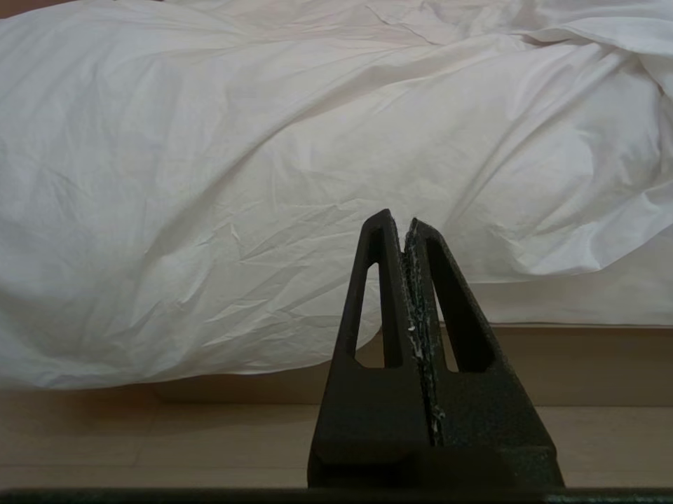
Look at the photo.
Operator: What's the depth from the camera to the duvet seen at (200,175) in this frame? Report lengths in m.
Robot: Depth: 0.481 m.
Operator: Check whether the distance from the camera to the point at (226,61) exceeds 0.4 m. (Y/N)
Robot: Y.
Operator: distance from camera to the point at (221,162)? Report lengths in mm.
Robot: About 479 mm from the camera.
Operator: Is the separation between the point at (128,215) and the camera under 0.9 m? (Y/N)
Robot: Y.
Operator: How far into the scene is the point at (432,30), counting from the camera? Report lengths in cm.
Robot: Somewhere near 85.1 cm.
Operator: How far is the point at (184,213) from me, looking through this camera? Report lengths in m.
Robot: Maybe 0.489 m.
